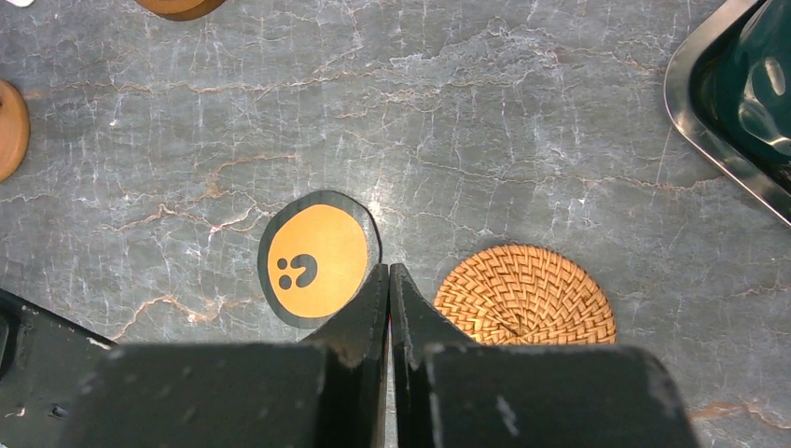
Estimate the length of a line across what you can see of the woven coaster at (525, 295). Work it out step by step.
Physical size ≈ 9.0 cm
Opposite edges: (435, 295), (603, 293)
Size in pixels = √((603 − 435)² + (295 − 293)²) = 168 px
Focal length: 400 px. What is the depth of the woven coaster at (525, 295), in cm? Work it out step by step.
Depth = focal length × physical size / size in pixels = 400 × 9.0 / 168 = 21.4 cm
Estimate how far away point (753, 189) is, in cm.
19.1
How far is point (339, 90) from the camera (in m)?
0.257
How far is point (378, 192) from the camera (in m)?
0.250
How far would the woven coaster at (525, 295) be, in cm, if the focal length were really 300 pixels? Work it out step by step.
Depth = focal length × physical size / size in pixels = 300 × 9.0 / 168 = 16.1 cm
